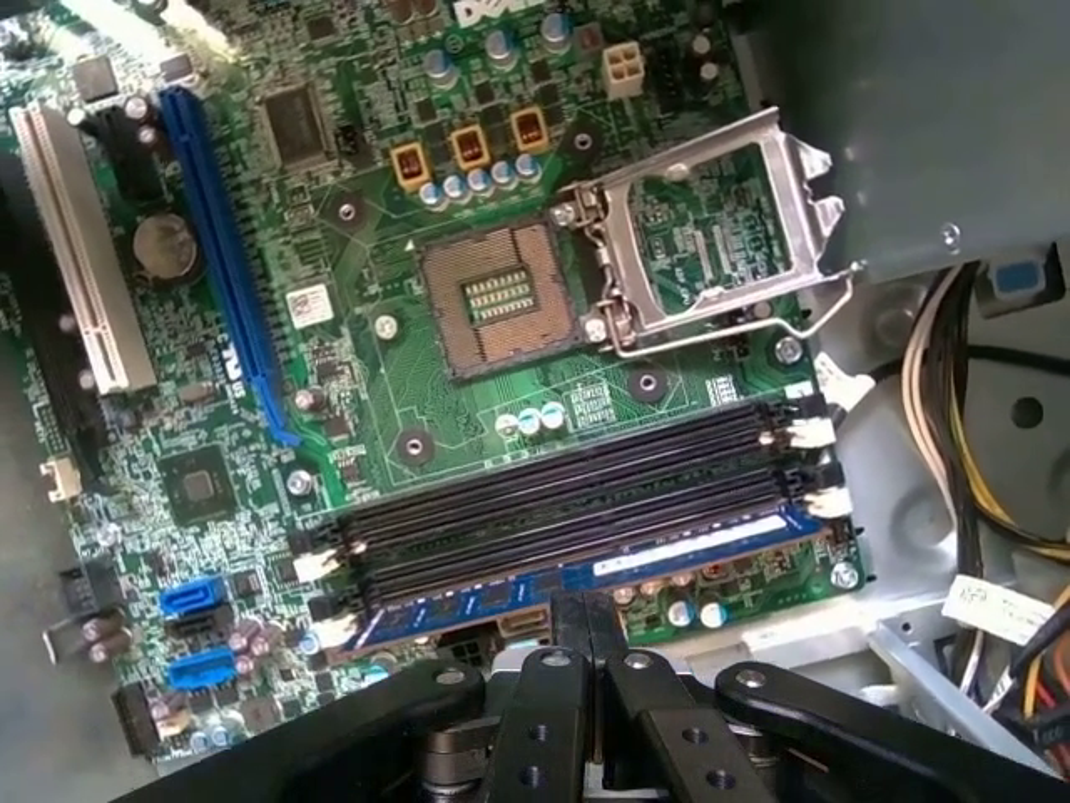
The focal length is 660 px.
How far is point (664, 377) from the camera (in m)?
0.202
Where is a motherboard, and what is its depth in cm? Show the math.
Position in the image: (407, 325)
Endpoints: (23, 385), (807, 345)
Size in the image = √((807 − 23)² + (385 − 345)²) = 785 px
True size ≈ 25.0 cm
Depth = focal length × true size / size in the image = 660 × 25.0 / 785 = 21.0 cm
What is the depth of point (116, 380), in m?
0.196
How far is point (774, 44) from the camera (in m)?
0.186
